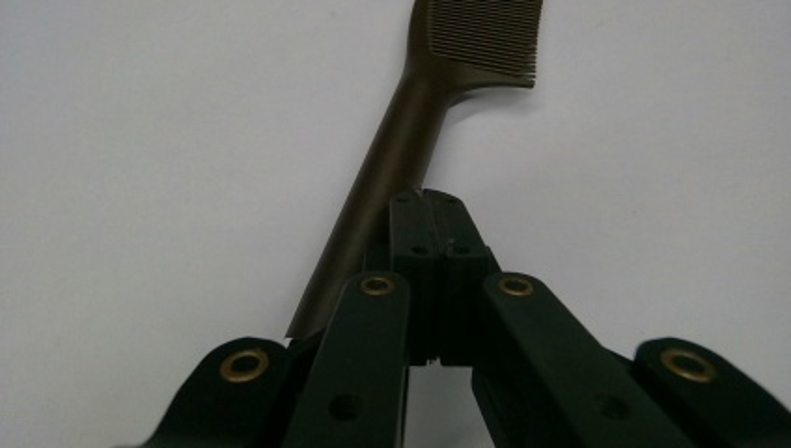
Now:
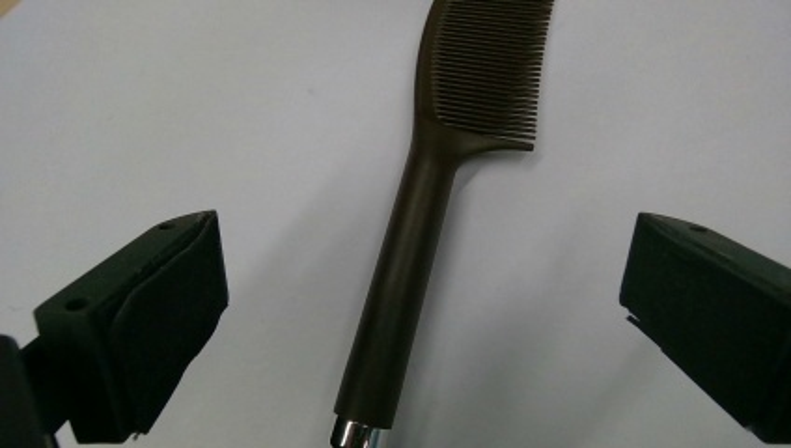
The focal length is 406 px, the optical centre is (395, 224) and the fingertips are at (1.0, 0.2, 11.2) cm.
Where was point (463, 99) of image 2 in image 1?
[460, 33]
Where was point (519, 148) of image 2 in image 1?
[518, 85]
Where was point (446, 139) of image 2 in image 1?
[440, 70]
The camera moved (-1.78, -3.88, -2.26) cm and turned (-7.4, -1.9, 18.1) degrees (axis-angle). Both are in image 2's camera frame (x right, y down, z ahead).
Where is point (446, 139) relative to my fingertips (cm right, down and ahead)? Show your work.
Match in image 1: (440, 70)
Lens distortion: small
Without the rotation = (440, 70) rotated by (7.4, 1.9, -18.1) degrees = (395, -2)
Shift in y = -2 - 139 = -141 px
Pixels from centre = -2 - 224 = -226 px
Depth = (focal length · move down - pixels from centre · move ahead) / shift = (406 · (-3.88) - (-226) · (-2.26)) / (-141) = (-1575.28 - 510.76) / (-141) = -2086.04 / (-141) = 14.8 cm
Right of the camera = (x - centre x) · depth / focal length = (446 - 395) · 14.8 / 406 = 1.9 cm
Down from the camera = (y - centre y) · depth / focal length = (139 - 224) · 14.8 / 406 = -3.1 cm
Offset = (right, down, depth) - fingertips = (1.9, -3.1, 14.8) - (1.0, 0.2, 11.2) = (0.9, -3.3, 3.6) cm
Between the fingers? no
